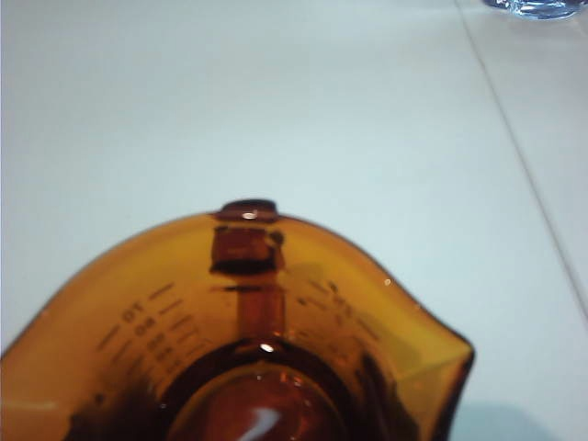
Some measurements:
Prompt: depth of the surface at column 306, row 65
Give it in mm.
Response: I'd estimate 220 millimetres.

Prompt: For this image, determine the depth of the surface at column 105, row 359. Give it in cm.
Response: Its depth is about 7.2 centimetres.

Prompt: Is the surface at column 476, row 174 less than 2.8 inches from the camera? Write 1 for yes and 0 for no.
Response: 0

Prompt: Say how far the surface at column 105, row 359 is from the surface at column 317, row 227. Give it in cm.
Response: 9.0 centimetres

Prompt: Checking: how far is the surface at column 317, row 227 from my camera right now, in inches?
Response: It's roughly 5.9 inches from the lens.

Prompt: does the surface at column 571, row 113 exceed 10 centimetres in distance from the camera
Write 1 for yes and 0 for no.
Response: 1

